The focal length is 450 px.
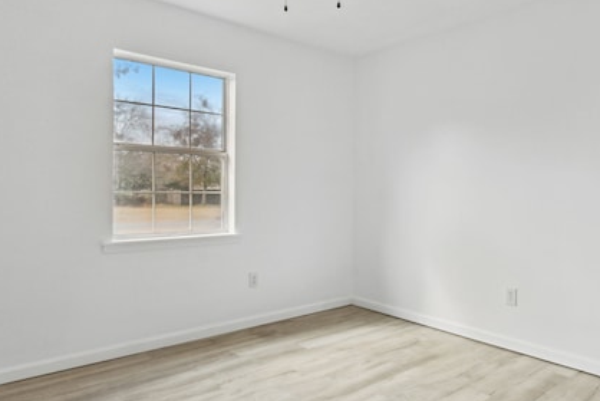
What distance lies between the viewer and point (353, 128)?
479 centimetres

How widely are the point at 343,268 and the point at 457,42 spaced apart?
249cm

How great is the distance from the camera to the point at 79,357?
3.29 m

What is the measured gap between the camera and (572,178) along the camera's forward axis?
2991 millimetres

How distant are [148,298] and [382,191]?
2319 mm

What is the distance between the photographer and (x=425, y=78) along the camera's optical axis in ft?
13.2

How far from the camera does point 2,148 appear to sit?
9.88 feet

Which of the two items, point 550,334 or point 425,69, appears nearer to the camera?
point 550,334

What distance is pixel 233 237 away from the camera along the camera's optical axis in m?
3.99

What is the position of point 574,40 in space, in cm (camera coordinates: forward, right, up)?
(295, 193, 112)

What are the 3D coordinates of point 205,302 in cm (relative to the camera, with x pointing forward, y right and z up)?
(386, -76, -83)

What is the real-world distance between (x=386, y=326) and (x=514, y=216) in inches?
59.1

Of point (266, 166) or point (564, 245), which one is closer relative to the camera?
point (564, 245)

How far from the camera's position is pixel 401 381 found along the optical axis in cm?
289

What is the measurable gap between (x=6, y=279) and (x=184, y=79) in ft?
6.20

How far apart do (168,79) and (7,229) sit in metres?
1.55

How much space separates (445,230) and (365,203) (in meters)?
1.03

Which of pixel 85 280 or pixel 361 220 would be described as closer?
pixel 85 280

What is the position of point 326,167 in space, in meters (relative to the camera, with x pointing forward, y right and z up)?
(4.60, 0.28, 0.34)

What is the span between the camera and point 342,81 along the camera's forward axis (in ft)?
15.4

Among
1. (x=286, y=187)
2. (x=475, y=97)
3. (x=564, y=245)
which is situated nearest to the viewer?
(x=564, y=245)

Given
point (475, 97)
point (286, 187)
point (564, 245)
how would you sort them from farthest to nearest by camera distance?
point (286, 187) > point (475, 97) > point (564, 245)

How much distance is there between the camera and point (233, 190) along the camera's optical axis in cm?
403
